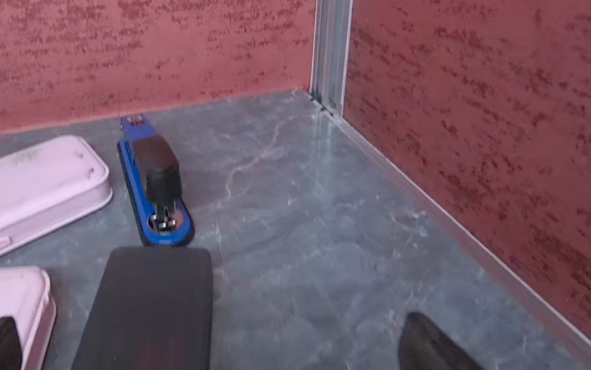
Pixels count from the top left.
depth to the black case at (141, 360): 22.2 cm
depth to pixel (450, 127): 43.6 cm
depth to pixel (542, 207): 37.5 cm
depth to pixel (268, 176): 39.8 cm
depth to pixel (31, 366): 21.6 cm
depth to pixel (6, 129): 44.1 cm
